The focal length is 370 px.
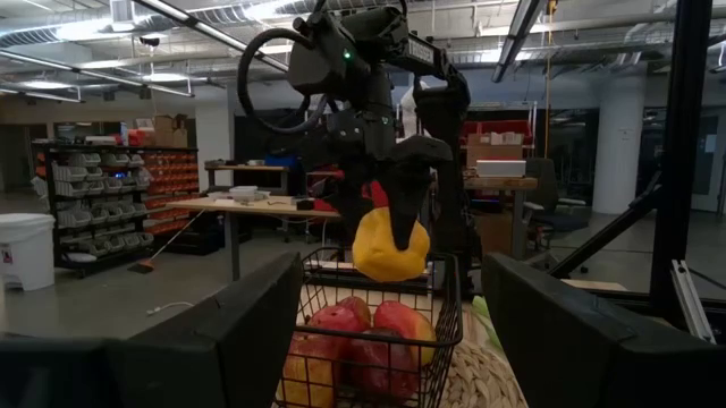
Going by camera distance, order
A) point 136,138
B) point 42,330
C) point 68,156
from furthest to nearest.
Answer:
point 136,138
point 68,156
point 42,330

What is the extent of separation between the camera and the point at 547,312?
75mm

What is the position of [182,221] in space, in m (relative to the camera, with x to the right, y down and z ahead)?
(-2.243, 0.173, 4.476)

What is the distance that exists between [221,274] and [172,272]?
504mm

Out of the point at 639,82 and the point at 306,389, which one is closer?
the point at 306,389

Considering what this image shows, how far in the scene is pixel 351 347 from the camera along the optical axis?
409 millimetres

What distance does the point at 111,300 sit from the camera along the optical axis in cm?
287.5

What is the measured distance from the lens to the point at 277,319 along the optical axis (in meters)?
0.083

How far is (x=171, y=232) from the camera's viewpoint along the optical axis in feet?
14.290

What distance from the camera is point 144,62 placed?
5252 millimetres

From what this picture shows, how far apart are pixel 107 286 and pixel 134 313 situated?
770 millimetres

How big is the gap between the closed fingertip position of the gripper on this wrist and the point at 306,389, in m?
0.319

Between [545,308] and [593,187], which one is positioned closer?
[545,308]

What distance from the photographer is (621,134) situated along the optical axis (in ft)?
15.941

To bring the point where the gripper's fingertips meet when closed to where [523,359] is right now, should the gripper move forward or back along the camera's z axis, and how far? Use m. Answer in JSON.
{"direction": "back", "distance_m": 0.024}

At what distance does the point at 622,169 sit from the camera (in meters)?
4.877

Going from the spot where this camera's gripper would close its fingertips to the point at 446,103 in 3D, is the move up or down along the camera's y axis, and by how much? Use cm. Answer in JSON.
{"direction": "up", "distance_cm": 19.8}

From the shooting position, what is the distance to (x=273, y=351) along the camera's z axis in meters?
0.082

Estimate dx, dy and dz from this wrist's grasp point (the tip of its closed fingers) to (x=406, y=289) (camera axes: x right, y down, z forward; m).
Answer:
(0.078, 0.156, 0.673)

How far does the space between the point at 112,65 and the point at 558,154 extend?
640.8 centimetres

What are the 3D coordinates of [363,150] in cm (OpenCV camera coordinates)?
(-0.2, -5.8, 37.5)

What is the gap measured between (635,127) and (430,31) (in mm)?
3065

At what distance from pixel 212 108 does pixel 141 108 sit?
3.853 ft

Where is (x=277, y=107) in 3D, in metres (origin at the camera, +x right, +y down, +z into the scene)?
(-1.312, -1.500, 5.473)

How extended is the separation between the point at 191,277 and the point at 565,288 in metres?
3.778

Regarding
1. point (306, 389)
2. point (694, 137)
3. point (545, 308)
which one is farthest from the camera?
point (694, 137)

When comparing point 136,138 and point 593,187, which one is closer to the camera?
point 136,138
